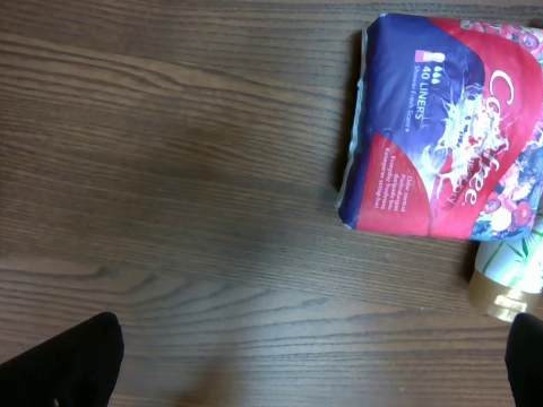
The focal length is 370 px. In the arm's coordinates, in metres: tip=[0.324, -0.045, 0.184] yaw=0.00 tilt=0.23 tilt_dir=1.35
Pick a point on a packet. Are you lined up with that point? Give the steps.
Packet: pixel (466, 79)
Spot straight below the gripper: (293, 190)
Gap right in the picture ≈ 0.097 m
Gap up in the picture ≈ 0.077 m
Picture right, in the arm's axes = (cos(yaw), sin(yaw)) = (cos(0.00), sin(0.00)) = (1.000, 0.000)
Picture up, in the arm's axes = (-sin(yaw), cos(yaw)) = (0.000, 1.000)
Move = gap right × picture right + gap up × picture up = 0.097 × (1.000, 0.000) + 0.077 × (0.000, 1.000) = (0.097, 0.077) m
New position = tip + move = (0.324, -0.045) + (0.097, 0.077) = (0.421, 0.032) m
Length of the move = √(0.097² + 0.077²) = 0.124 m
Lined up (within 0.02 m)? 0.124 ≥ 0.02, so no
